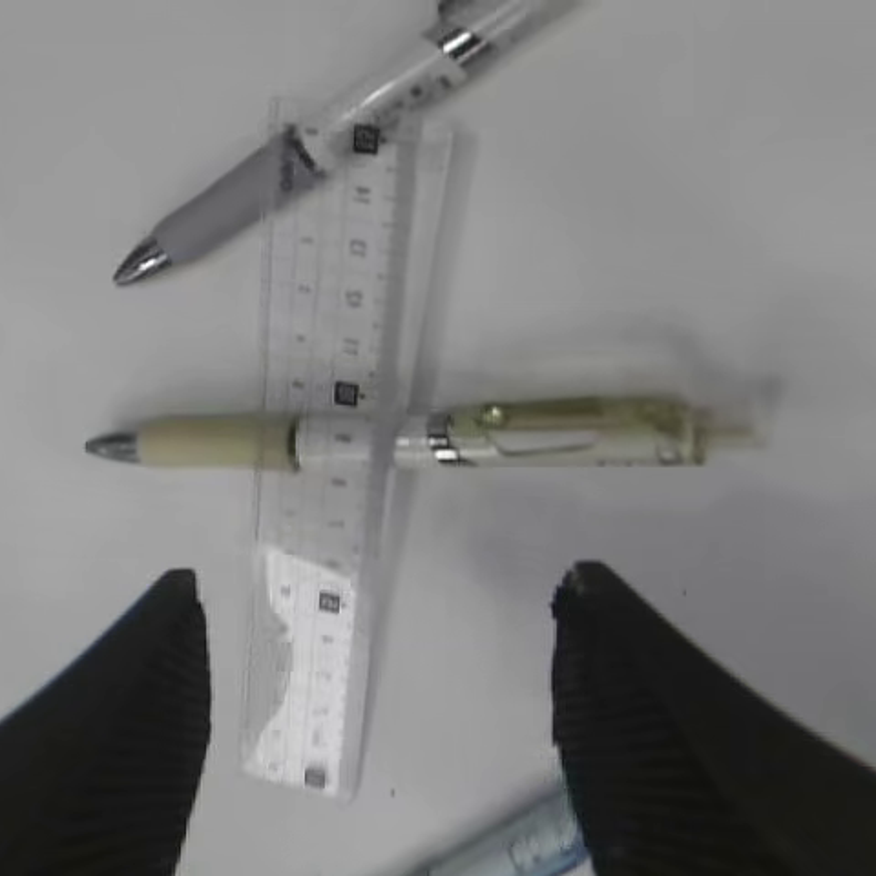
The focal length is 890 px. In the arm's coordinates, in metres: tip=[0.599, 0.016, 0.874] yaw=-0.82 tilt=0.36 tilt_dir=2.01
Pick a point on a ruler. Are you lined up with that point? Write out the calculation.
Ruler: pixel (336, 550)
Going straight down, the gripper lands at: (485, 421)
Offset right in the image ≈ -0.033 m
Offset up in the image ≈ -0.036 m
Image right, in the arm's axes = (cos(yaw), sin(yaw)) = (cos(-0.82), sin(-0.82)) = (0.682, -0.731)
Image up, in the arm's axes = (-sin(yaw), cos(yaw)) = (0.731, 0.682)
Move = offset right × image right + offset up × image up = -0.033 × (0.682, -0.731) + (-0.036) × (0.731, 0.682) = (-0.049, 0.000) m
Goal = tip + move = (0.599, 0.016) + (-0.049, 0.000) = (0.550, 0.016) m
Distance to move = √((-0.049)² + 0.000²) = 0.049 m
Lined up (within 0.02 m)? 0.049 ≥ 0.02, so no
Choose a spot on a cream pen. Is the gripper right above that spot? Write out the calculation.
Cream pen: pixel (418, 438)
Going straight down, the gripper lands at: (485, 421)
Offset right in the image ≈ -0.015 m
Offset up in the image ≈ -0.007 m
Image right, in the arm's axes = (cos(yaw), sin(yaw)) = (cos(-0.82), sin(-0.82)) = (0.682, -0.731)
Image up, in the arm's axes = (-sin(yaw), cos(yaw)) = (0.731, 0.682)
Move = offset right × image right + offset up × image up = -0.015 × (0.682, -0.731) + (-0.007) × (0.731, 0.682) = (-0.015, 0.006) m
Goal = tip + move = (0.599, 0.016) + (-0.015, 0.006) = (0.584, 0.022) m
Distance to move = √((-0.015)² + 0.006²) = 0.016 m
Lined up (within 0.02 m)? 0.016 < 0.02, so yes
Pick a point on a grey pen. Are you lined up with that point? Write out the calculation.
Grey pen: pixel (325, 148)
Going straight down, the gripper lands at: (485, 421)
Offset right in the image ≈ -0.038 m
Offset up in the image ≈ 0.053 m
Image right, in the arm's axes = (cos(yaw), sin(yaw)) = (cos(-0.82), sin(-0.82)) = (0.682, -0.731)
Image up, in the arm's axes = (-sin(yaw), cos(yaw)) = (0.731, 0.682)
Move = offset right × image right + offset up × image up = -0.038 × (0.682, -0.731) + 0.053 × (0.731, 0.682) = (0.013, 0.064) m
Goal = tip + move = (0.599, 0.016) + (0.013, 0.064) = (0.612, 0.080) m
Distance to move = √(0.013² + 0.064²) = 0.065 m
Lined up (within 0.02 m)? 0.065 ≥ 0.02, so no
